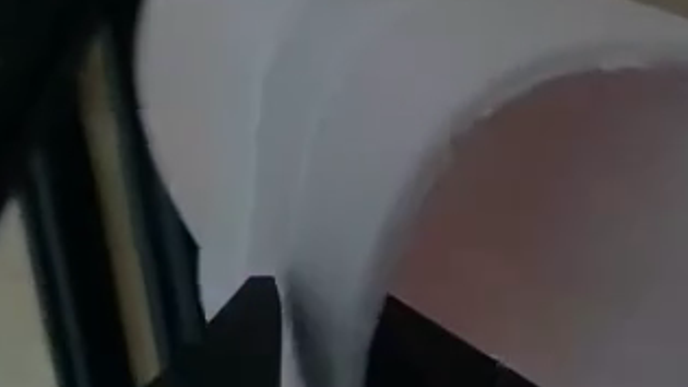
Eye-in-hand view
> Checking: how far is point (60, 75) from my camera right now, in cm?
17.0
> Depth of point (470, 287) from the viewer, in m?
0.168
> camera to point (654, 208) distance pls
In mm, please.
156
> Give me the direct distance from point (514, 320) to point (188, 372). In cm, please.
11.1
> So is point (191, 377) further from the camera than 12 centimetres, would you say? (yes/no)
No.
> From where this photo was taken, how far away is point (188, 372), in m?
0.072
